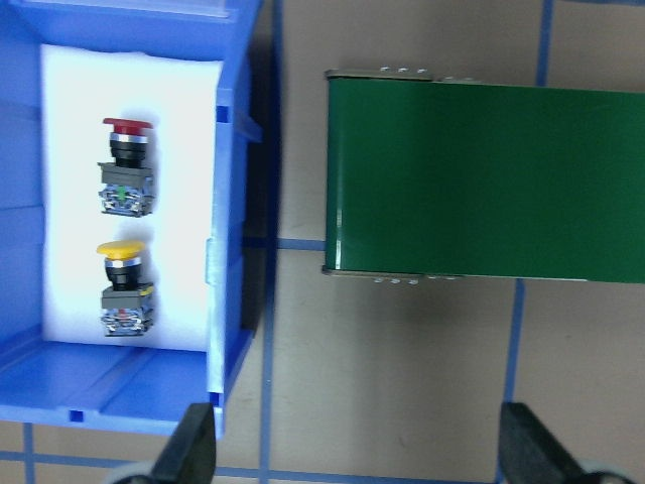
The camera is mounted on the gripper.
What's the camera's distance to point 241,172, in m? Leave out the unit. 0.40
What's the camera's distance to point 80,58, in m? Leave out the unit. 0.40
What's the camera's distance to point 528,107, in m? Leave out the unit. 0.36
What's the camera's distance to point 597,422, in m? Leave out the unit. 0.47
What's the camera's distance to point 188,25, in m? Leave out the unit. 0.36
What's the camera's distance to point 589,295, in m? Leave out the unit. 0.45
